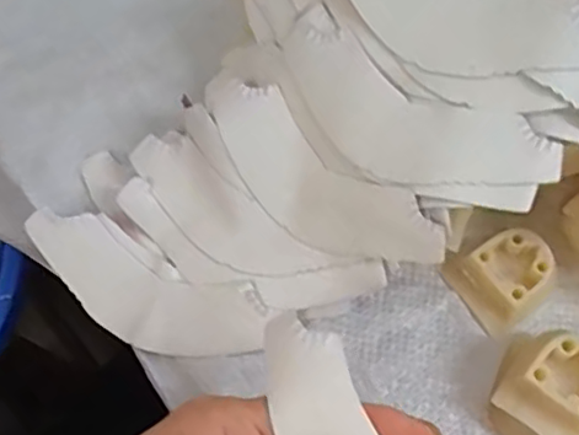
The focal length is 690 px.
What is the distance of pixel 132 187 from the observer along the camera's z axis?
0.301m

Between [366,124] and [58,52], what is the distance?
6.70 inches

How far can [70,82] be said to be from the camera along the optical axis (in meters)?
0.345

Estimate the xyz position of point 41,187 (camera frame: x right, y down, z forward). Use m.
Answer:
(-0.108, -0.012, 0.318)

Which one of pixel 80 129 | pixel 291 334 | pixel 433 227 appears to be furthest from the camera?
pixel 80 129

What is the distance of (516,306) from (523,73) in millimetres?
96

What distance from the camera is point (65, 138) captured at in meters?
0.331

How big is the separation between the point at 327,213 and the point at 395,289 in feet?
0.170

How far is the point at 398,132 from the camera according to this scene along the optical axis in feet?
0.855

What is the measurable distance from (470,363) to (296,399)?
3.95 inches

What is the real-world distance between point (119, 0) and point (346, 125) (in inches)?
6.18

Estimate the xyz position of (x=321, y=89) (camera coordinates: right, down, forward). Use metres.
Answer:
(0.013, -0.050, 0.280)

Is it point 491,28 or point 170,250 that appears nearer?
point 491,28

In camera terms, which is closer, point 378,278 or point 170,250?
point 378,278

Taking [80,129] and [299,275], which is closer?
[299,275]

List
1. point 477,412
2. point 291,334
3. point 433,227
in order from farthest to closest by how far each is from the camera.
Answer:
1. point 477,412
2. point 433,227
3. point 291,334

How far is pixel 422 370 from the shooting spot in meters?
0.284

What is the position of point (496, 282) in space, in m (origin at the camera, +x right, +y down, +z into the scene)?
(0.088, 0.027, 0.288)

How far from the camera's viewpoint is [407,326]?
292 mm

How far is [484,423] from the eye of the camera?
0.274m

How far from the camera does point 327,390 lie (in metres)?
0.216

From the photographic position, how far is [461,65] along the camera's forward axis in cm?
25.8

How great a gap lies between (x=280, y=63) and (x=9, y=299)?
214 millimetres
